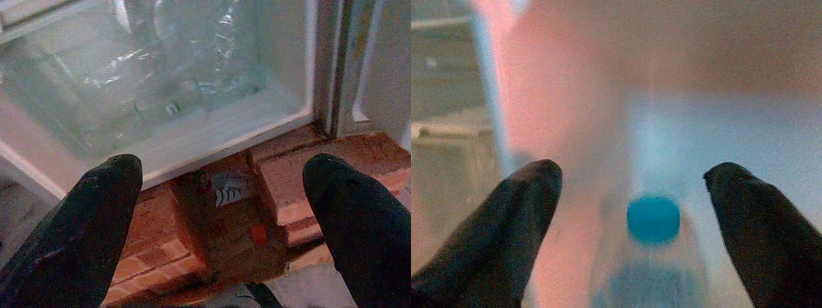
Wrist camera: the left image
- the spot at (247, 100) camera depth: 0.447 metres
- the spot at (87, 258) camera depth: 0.062 metres
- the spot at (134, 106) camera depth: 0.434 metres
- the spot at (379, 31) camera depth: 0.236 metres
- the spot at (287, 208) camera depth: 0.372 metres
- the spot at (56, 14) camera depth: 0.294 metres
